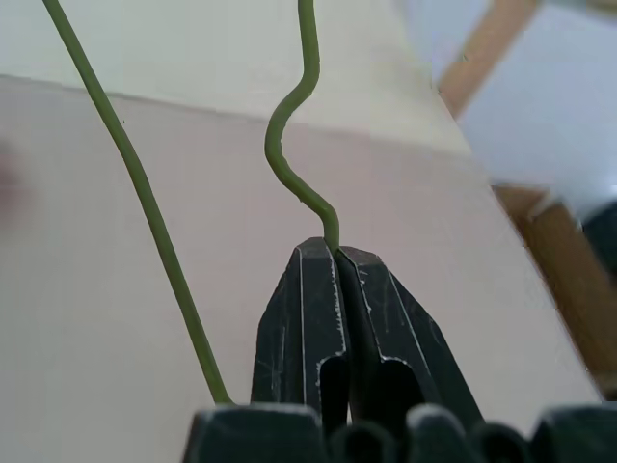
1. Can you tell how far the spot at pixel <301, 333> is from the camera? I need it in centimeters. Roughly is fine.
about 6 cm
2. Depth estimate for the spot at pixel <365, 381>, please. I need it in centimeters. Roughly is fine.
about 6 cm
3. Camera-to-spot at pixel <323, 257> range? I need it in centimeters. Roughly is fine.
about 8 cm
4. So how far away from us is the spot at pixel <387, 293> in this picture? I need it in centimeters. Roughly is fine.
about 7 cm
5. Need depth of the spot at pixel <410, 313> from the camera. I need it in centimeters. Roughly is fine.
about 7 cm
6. Tell me the distance between the camera and the spot at pixel <308, 279>. I need it in centimeters. Roughly is fine.
about 7 cm
7. So how far is the spot at pixel <365, 381> from the spot at pixel <294, 279>? I need it in centimeters. Roughly is fine.
about 2 cm
8. Between the spot at pixel <387, 293> and the spot at pixel <301, 333>, how far is it? I need it in centimeters. Roughly is fine.
about 2 cm
